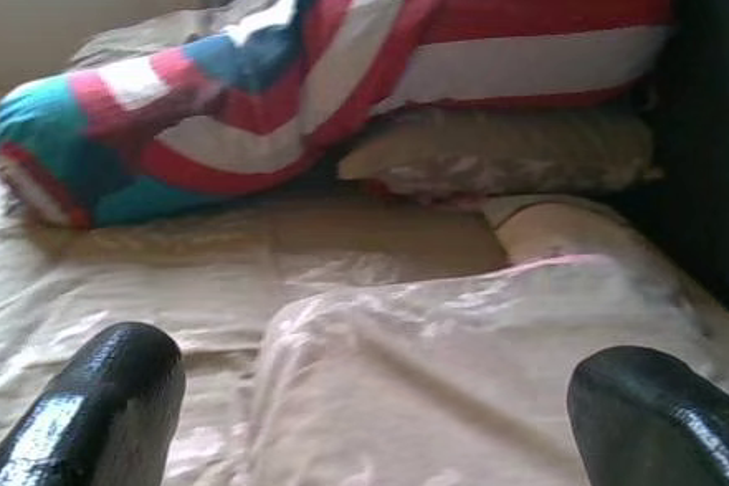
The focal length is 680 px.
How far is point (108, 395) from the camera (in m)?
0.077
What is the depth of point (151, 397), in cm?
8.7
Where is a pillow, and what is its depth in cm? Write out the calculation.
Location: (430, 152)
Edges: (347, 155), (650, 152)
Span in the image = √((650 − 347)² + (155 − 152)²) = 303 px
Actual span ≈ 39.0 cm
Depth = focal length × actual span ÷ span in the image = 680 × 39.0 ÷ 303 = 87.5 cm
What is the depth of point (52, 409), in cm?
7.2
